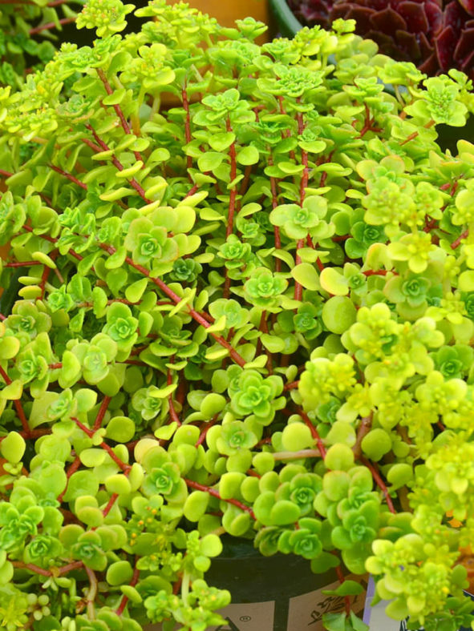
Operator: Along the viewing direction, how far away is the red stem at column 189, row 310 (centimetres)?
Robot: 39.1
